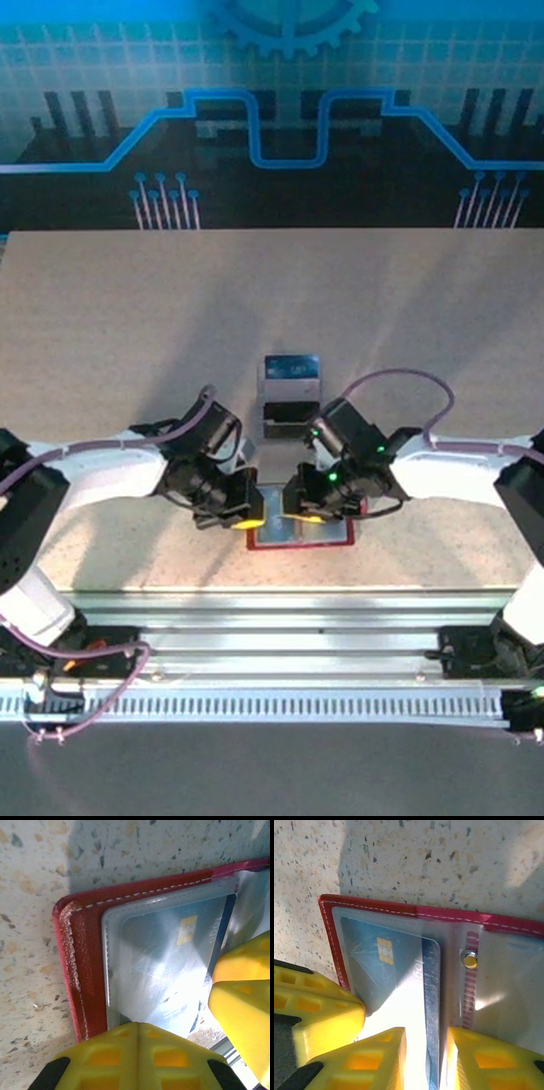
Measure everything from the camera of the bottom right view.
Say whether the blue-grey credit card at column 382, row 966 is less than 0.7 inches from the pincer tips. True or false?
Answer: False.
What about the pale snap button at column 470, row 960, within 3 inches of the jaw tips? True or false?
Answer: True.
